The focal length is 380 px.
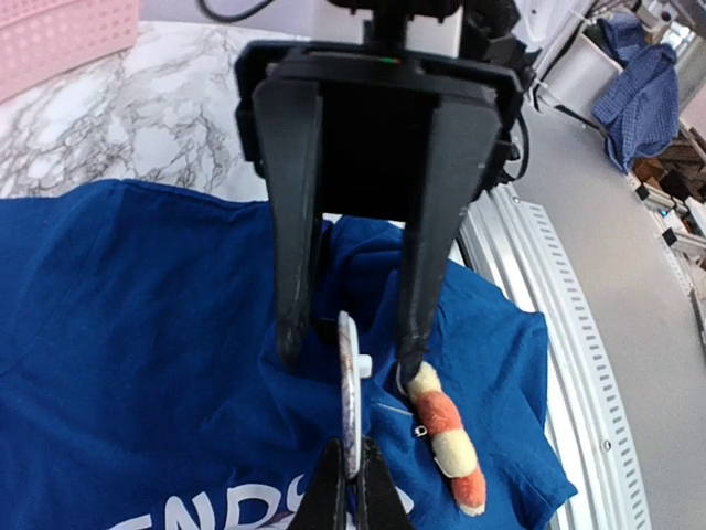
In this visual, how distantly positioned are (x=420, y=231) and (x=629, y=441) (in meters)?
0.352

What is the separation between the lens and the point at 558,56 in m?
0.560

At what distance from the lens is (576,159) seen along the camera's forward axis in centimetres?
55.1

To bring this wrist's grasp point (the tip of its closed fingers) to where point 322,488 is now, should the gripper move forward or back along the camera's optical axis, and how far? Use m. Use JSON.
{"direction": "back", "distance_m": 0.025}

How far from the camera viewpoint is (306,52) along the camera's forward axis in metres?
0.114

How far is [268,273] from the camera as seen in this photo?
229mm

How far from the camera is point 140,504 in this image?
0.133m

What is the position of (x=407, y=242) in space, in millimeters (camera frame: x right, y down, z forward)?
(15, -4, 99)

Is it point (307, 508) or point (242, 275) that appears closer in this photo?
point (307, 508)

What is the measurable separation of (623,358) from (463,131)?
0.372 metres

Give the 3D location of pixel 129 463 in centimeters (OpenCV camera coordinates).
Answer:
(-10.8, 9.9, 14.3)

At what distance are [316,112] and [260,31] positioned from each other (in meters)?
0.437

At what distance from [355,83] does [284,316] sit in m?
0.069

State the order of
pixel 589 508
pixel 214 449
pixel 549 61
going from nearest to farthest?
pixel 214 449, pixel 589 508, pixel 549 61

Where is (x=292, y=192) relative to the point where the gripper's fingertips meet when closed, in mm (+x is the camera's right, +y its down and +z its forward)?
(-15, -70, 3)

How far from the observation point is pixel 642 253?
1.521ft

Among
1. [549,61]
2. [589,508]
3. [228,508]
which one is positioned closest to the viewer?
[228,508]

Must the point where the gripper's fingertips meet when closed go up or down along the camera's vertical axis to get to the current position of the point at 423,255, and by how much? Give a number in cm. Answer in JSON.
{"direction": "up", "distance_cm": 5.4}

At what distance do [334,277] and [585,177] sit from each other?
0.515 metres

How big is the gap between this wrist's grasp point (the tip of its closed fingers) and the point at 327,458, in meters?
0.016

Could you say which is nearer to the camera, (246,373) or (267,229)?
(246,373)

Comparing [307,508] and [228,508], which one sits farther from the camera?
[228,508]

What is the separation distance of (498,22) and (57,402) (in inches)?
13.08

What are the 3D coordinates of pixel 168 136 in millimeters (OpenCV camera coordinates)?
(-150, -101, 275)

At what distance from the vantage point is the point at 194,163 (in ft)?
0.877

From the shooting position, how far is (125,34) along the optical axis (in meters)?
0.312

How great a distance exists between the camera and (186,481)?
14.8 cm
